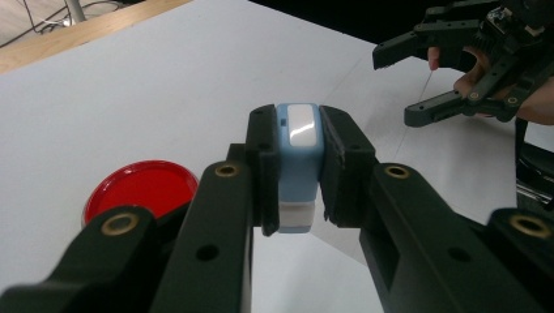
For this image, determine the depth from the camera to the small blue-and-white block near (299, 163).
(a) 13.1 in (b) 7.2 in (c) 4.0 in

(c) 4.0 in

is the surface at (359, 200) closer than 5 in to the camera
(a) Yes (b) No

(a) Yes

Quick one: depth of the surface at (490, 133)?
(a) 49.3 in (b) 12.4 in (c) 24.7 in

(b) 12.4 in

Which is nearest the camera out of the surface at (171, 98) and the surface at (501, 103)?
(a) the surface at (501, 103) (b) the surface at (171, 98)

(a) the surface at (501, 103)

